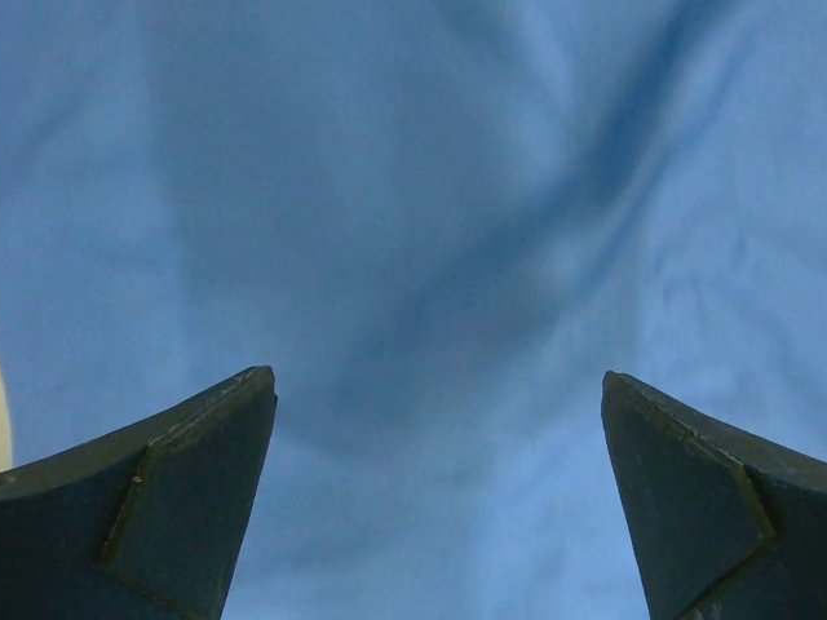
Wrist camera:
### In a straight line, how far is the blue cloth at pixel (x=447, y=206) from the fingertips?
roughly 59mm

